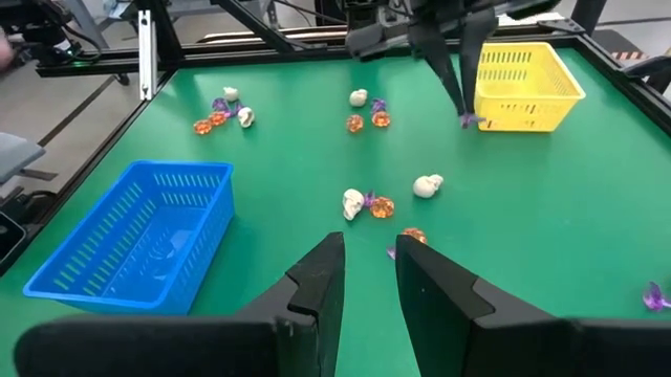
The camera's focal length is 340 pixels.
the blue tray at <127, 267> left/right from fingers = Left by 21.2 cm.
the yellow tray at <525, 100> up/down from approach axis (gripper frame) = Up by 1.6 cm.
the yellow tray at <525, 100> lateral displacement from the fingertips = Right by 20.7 cm.
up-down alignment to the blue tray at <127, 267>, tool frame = Down by 12.5 cm.
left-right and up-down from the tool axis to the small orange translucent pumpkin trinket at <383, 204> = Right by 3.4 cm / down by 8.1 cm.
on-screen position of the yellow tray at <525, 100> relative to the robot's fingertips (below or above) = Above.
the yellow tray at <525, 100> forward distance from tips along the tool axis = 31.1 cm.
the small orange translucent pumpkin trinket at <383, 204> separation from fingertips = 24.5 cm.
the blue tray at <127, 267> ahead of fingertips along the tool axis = 17.7 cm.
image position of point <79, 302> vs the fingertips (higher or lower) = Lower.
